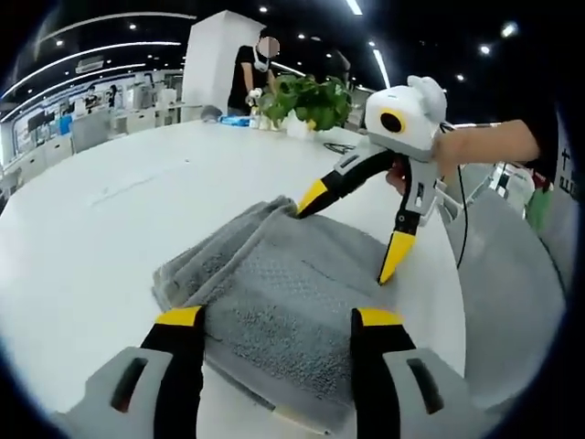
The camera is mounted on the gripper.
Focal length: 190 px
Prompt: What's the distance to the leafy plant located at (305, 99) from the camera position in cm?
Response: 61.9

Prompt: Assess if the surface at (168, 315) is at a larger distance from the camera than the surface at (340, 215).
Response: nope

Prompt: What's the depth to the grey towel located at (284, 303) in cm?
Response: 11.9

Prompt: Can you tell how far the surface at (431, 150) is from the camera in cm?
Response: 14.3

Prompt: How far away from the viewer does the surface at (366, 277) sit in cm?
Response: 16.8

Prompt: distance from camera to the surface at (292, 326) in cm?
Response: 10.5

Prompt: From the camera's viewpoint, is the surface at (350, 262) closer in than the surface at (261, 93)?
Response: yep

